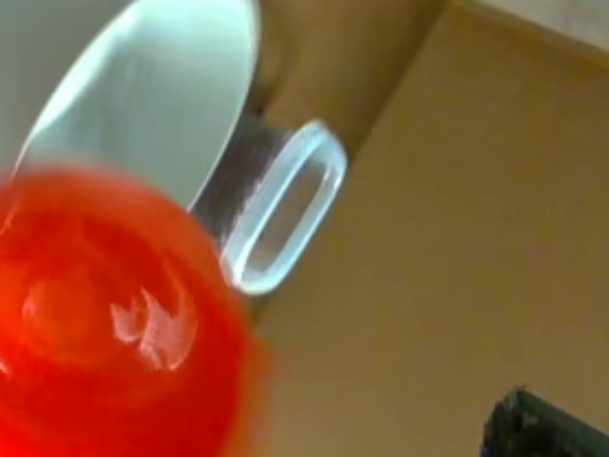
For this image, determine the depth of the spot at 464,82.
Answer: 93.4 centimeters
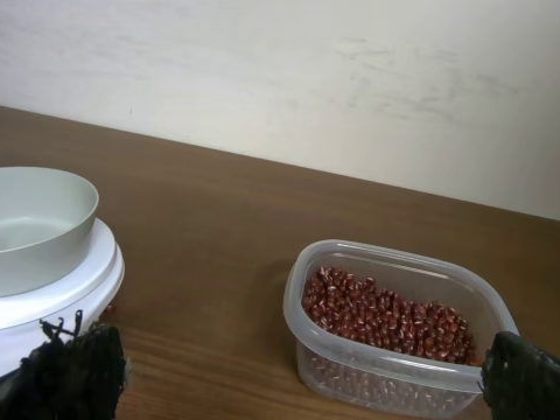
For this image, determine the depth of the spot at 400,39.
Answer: 51.5 centimeters
